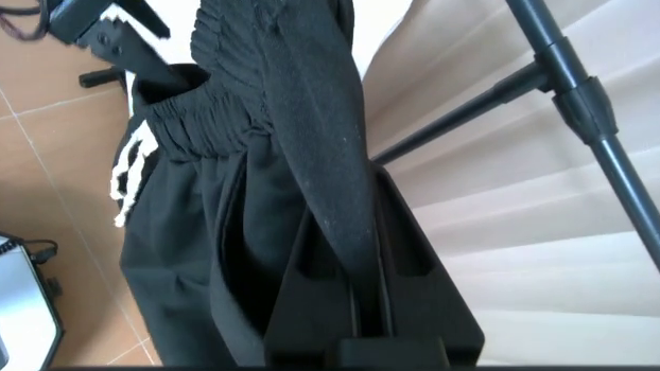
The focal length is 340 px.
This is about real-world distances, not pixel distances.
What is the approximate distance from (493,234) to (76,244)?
1216mm

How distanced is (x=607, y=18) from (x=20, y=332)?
50.27 inches

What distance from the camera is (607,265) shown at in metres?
0.68

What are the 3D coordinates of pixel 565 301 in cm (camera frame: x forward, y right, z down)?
(79.2, 54.8, 27.1)

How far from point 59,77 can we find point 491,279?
5.013ft

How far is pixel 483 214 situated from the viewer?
85.6cm

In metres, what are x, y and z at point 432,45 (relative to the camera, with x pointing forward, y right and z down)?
(0.769, 0.231, -0.316)

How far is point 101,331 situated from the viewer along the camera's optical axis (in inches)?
40.07

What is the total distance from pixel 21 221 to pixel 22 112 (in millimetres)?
356

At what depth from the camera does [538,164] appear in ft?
2.28

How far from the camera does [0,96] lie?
3.483ft

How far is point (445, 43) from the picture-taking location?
2.447ft

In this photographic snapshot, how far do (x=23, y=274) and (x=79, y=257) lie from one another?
0.885ft

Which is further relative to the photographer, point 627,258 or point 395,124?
point 395,124

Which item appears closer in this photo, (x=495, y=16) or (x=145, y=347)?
(x=495, y=16)

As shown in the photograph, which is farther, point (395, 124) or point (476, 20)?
point (395, 124)

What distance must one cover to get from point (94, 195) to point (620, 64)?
4.500 feet

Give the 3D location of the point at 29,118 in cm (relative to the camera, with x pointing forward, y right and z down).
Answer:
(108.1, -97.2, -21.8)

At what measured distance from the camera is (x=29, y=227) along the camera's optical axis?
1003 mm

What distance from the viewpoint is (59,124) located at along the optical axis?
3.666ft

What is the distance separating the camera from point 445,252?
1023mm
